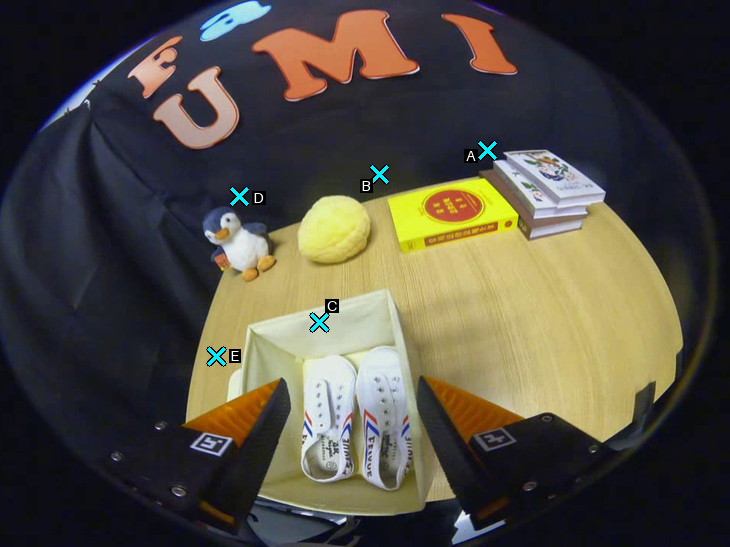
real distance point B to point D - 457 millimeters
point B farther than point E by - 232 millimeters
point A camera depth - 571 millimeters
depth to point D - 715 millimeters
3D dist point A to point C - 689 millimeters
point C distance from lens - 276 millimeters
